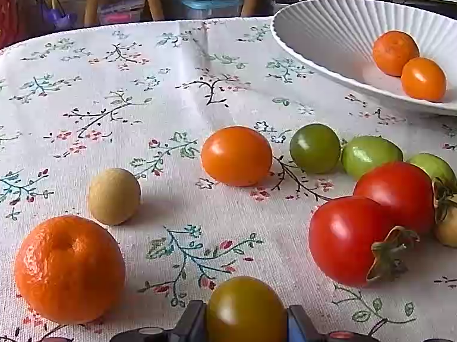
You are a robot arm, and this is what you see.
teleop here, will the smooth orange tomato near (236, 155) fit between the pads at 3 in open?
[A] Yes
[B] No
A
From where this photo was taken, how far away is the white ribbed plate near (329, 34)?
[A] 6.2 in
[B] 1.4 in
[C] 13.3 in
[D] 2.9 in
C
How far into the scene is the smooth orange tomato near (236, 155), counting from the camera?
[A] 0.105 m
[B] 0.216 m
B
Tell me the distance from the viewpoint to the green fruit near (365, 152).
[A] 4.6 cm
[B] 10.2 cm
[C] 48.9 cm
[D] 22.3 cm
D
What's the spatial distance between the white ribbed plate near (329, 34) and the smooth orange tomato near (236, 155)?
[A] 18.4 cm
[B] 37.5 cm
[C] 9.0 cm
A
